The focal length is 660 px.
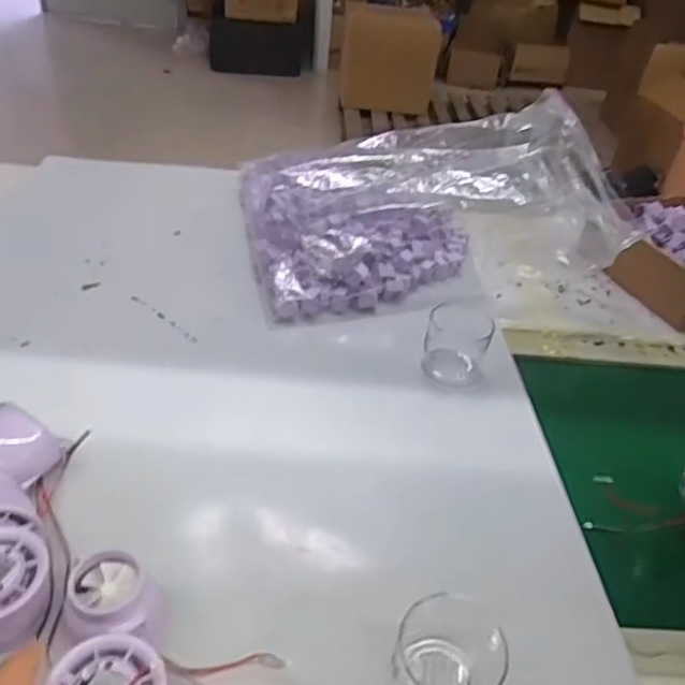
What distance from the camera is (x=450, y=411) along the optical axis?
583mm

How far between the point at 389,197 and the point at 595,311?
0.889 feet

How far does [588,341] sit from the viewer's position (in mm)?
720

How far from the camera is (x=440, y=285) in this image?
2.364ft

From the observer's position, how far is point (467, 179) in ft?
2.309

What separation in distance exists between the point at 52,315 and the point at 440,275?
40.3 cm

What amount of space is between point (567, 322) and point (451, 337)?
0.204m

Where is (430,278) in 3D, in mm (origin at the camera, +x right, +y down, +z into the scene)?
(96, -70, 722)

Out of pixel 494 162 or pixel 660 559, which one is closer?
pixel 660 559

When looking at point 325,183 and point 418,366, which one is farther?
point 325,183

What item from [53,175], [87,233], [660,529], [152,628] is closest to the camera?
[152,628]

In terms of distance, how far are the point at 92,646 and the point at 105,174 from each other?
63.3cm

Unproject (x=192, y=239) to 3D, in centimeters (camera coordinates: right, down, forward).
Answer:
(-17.3, -11.8, 76.1)

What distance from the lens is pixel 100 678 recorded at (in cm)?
32.7

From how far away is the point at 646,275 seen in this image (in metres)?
0.782

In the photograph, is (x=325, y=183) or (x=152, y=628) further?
(x=325, y=183)

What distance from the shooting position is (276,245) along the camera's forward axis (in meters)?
0.698

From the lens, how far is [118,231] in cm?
74.6

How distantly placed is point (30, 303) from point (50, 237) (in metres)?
0.114

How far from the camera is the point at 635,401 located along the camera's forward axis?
0.950 metres

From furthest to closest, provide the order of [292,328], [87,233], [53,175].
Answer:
[53,175]
[87,233]
[292,328]

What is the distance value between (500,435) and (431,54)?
2.523 meters

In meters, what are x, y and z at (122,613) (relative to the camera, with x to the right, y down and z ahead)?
(-0.121, 0.149, 0.363)
